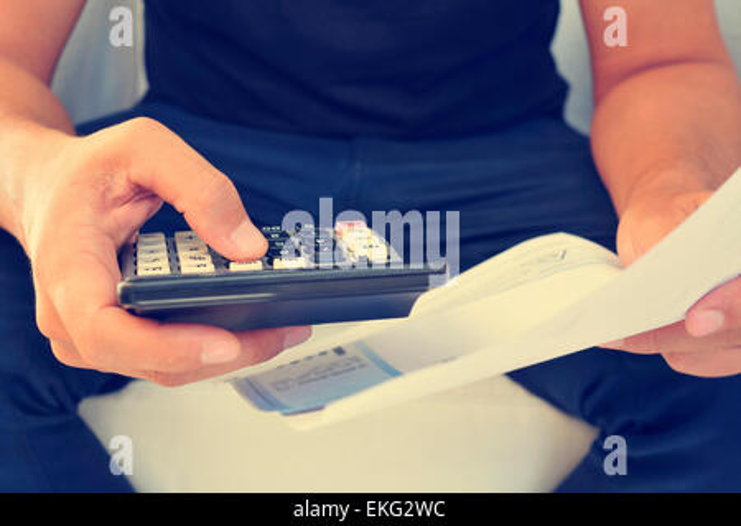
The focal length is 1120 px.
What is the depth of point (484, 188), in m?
0.643
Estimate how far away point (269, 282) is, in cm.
43.4
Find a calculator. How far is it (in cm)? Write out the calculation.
Location: (275, 277)
Edges: (121, 281), (447, 274)
Apparent span = sqrt((447 - 121)^2 + (281 - 274)^2) = 326 px
True span: about 13.0 cm
Depth = focal length * true span / apparent span = 1120 * 13.0 / 326 = 44.7 cm
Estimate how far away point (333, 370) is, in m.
0.489
